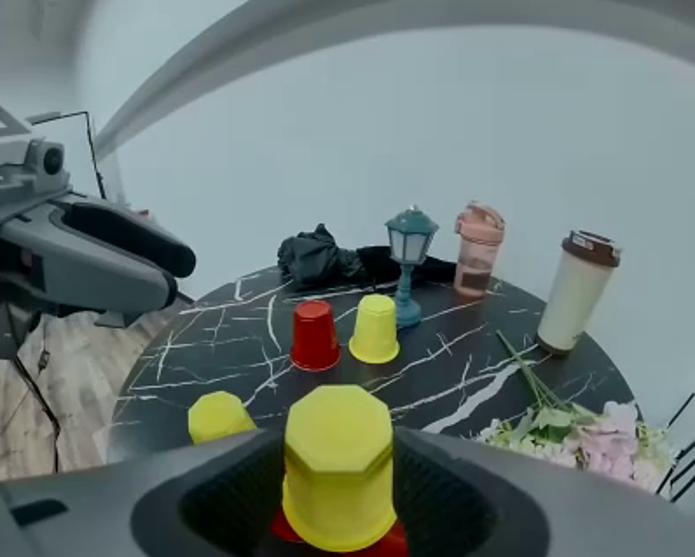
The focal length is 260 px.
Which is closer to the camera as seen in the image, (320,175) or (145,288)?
(145,288)

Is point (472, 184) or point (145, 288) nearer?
point (145, 288)

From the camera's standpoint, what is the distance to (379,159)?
71.3 cm

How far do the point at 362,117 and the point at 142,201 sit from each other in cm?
203.3

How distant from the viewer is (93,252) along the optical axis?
100mm

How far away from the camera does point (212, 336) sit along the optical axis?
402mm

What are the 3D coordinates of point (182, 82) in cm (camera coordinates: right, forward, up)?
(-80.9, 103.9, 100.5)

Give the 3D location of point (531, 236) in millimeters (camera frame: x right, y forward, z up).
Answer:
(444, 568, 108)

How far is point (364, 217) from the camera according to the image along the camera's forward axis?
80.8 cm

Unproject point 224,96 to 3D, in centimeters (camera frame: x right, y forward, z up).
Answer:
(-50.0, 93.2, 76.8)

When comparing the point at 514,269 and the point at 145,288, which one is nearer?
the point at 145,288

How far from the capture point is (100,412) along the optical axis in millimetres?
910

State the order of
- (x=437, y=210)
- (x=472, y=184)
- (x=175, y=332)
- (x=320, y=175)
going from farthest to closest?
(x=320, y=175) > (x=437, y=210) > (x=472, y=184) > (x=175, y=332)

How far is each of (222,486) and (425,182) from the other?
0.727 metres

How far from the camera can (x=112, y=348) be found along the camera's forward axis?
1366 millimetres

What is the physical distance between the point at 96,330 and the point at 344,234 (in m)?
2.089

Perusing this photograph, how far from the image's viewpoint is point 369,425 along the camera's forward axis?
10.8 cm

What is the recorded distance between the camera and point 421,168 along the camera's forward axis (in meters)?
0.661

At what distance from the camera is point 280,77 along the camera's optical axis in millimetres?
771

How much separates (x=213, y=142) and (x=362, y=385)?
1.236 meters

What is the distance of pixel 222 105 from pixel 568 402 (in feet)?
4.568

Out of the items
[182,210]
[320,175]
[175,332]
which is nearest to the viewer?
[175,332]

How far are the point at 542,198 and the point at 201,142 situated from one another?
136.7 centimetres
